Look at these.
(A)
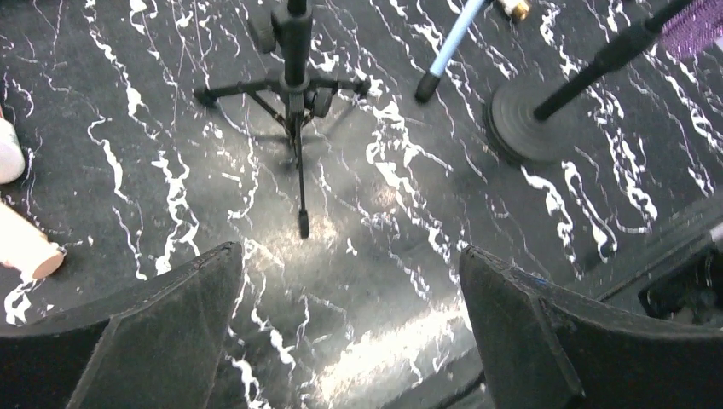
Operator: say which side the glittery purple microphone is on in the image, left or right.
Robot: right
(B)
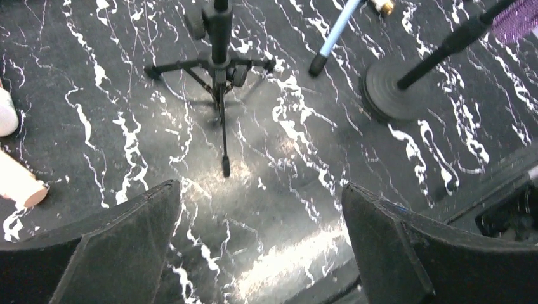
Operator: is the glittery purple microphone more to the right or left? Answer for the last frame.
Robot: right
